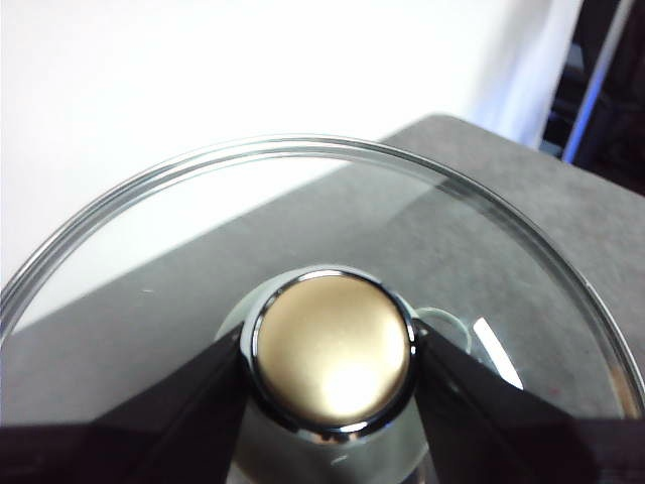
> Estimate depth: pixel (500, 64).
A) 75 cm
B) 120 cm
B
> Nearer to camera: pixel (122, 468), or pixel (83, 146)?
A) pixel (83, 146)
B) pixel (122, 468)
B
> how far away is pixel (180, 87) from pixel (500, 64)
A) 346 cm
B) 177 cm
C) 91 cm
C
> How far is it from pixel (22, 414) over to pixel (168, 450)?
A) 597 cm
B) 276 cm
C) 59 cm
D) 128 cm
C
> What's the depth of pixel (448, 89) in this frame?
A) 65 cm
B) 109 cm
B
